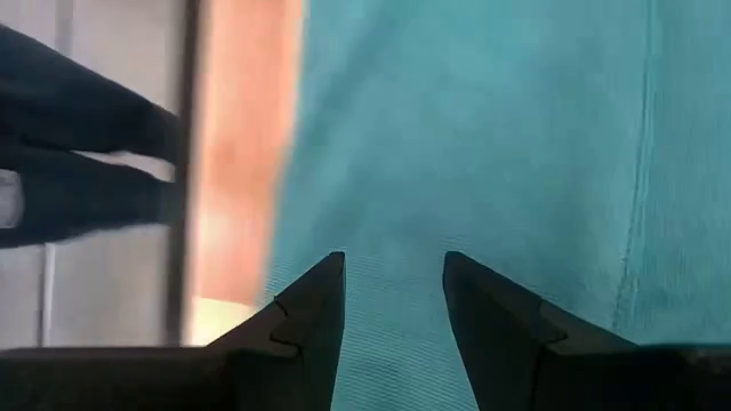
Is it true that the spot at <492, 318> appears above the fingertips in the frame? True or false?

False.

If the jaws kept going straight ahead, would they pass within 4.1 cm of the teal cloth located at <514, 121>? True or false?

False.

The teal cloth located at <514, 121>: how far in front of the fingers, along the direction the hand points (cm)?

3

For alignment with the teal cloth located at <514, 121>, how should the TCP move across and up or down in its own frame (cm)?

right by 4 and up by 4

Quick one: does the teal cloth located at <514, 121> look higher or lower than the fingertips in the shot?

Higher.

